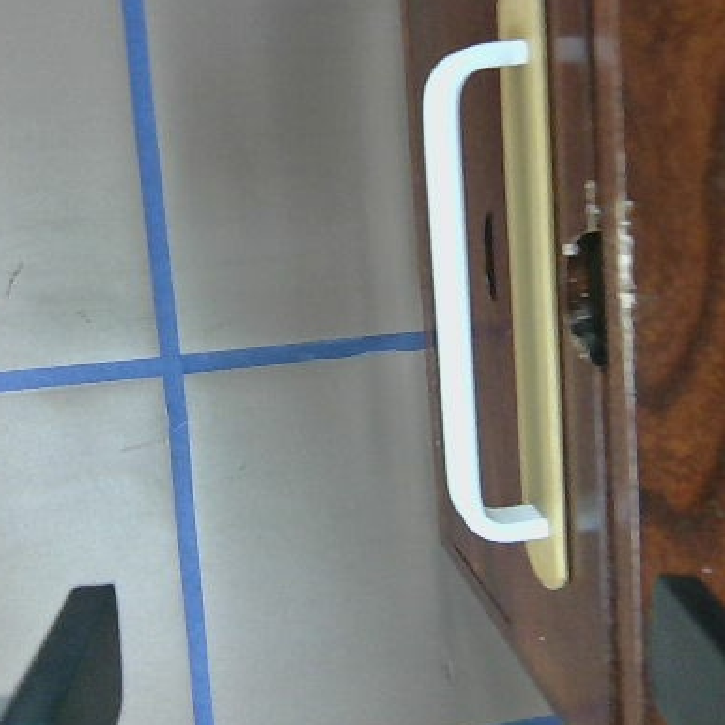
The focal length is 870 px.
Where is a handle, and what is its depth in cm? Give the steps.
Pixel: (538, 523)
Edge pixels: (482, 43), (507, 540)
Apparent size = sqrt((507 - 482)**2 + (540 - 43)**2) = 498 px
True size ~ 16.3 cm
Depth = focal length * true size / apparent size = 870 * 16.3 / 498 = 28.5 cm
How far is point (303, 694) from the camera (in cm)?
48.0
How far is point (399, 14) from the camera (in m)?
0.427
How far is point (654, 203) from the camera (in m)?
0.237
